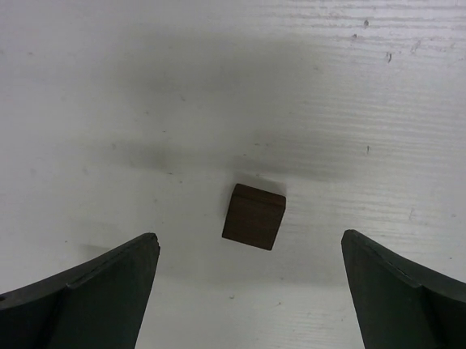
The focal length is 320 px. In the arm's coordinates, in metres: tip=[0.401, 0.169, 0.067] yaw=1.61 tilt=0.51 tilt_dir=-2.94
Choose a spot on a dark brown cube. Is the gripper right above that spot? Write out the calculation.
Dark brown cube: at (254, 214)
Spot straight below the gripper: (255, 214)
Error right in the picture ≈ -0.001 m
Error up in the picture ≈ 0.000 m
Picture right, in the arm's axes = (cos(yaw), sin(yaw)) = (cos(1.61), sin(1.61)) = (-0.039, 0.999)
Picture up, in the arm's axes = (-sin(yaw), cos(yaw)) = (-0.999, -0.039)
Move = error right * picture right + error up * picture up = -0.001 * (-0.039, 0.999) + 0.000 * (-0.999, -0.039) = (0.000, -0.001) m
New position = tip + move = (0.401, 0.169) + (0.000, -0.001) = (0.401, 0.168) m
Length of the move = sqrt(0.000^2 + (-0.001)^2) = 0.001 m
Lined up (within 0.02 m)? 0.001 < 0.02, so yes
